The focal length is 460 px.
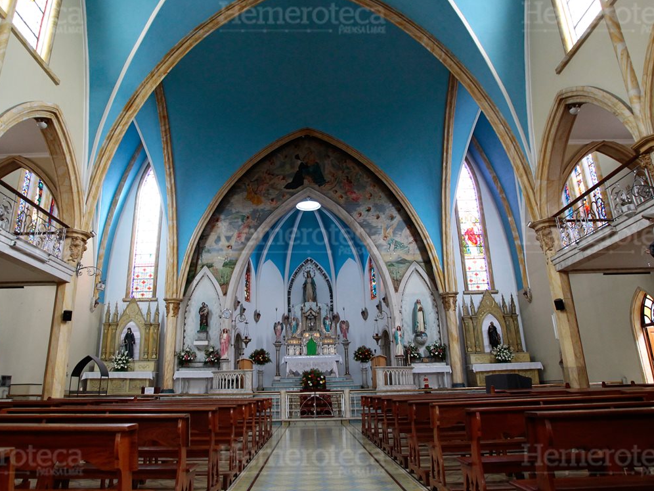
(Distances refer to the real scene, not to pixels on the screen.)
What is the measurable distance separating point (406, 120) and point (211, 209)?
8.55 m

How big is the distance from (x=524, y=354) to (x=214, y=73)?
50.8 feet

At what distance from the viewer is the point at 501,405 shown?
15.6 feet

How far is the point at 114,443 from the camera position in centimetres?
259

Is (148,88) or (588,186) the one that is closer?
(148,88)

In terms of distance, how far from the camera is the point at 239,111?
17579 mm

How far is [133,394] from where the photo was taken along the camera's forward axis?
16.0 m

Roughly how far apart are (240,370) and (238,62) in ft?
35.4

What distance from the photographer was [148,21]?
11388mm

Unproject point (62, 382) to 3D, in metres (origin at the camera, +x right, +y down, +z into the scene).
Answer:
(-5.90, 3.04, 10.05)

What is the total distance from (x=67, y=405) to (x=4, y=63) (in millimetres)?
6550

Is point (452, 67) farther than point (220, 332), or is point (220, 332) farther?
point (220, 332)

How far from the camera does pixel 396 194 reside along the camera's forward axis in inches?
755

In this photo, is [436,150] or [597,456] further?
[436,150]

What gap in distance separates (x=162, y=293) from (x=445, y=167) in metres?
12.6

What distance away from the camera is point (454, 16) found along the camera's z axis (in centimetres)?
1190

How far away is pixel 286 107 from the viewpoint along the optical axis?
18000 millimetres

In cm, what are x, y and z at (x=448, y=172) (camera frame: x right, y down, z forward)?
(471, -284, 1828)

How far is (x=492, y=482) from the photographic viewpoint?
5.05m

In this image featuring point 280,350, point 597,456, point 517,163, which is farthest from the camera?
point 280,350

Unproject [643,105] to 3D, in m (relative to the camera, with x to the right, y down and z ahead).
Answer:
(5.36, -2.38, 8.14)

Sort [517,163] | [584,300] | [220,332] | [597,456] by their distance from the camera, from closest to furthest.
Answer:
[597,456]
[517,163]
[584,300]
[220,332]

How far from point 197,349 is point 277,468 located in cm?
1238
